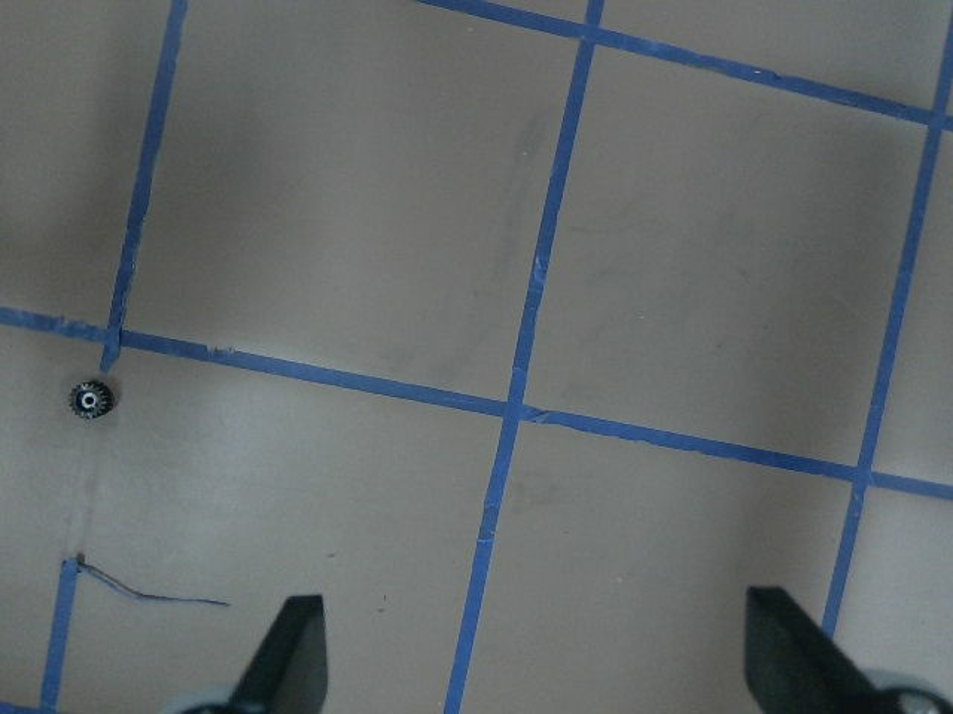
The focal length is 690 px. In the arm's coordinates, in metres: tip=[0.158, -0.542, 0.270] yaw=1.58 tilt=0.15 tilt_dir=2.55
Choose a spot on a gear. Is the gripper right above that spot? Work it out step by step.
Gear: pixel (91, 397)
Spot straight below the gripper: (463, 454)
Gap right in the picture ≈ -0.223 m
Gap up in the picture ≈ 0.042 m
Picture right, in the arm's axes = (cos(yaw), sin(yaw)) = (cos(1.58), sin(1.58)) = (-0.009, 1.000)
Picture up, in the arm's axes = (-sin(yaw), cos(yaw)) = (-1.000, -0.009)
Move = gap right × picture right + gap up × picture up = -0.223 × (-0.009, 1.000) + 0.042 × (-1.000, -0.009) = (-0.040, -0.223) m
Goal = tip + move = (0.158, -0.542) + (-0.040, -0.223) = (0.118, -0.765) m
Length of the move = √((-0.040)² + (-0.223)²) = 0.227 m
Lined up (within 0.02 m)? 0.227 ≥ 0.02, so no
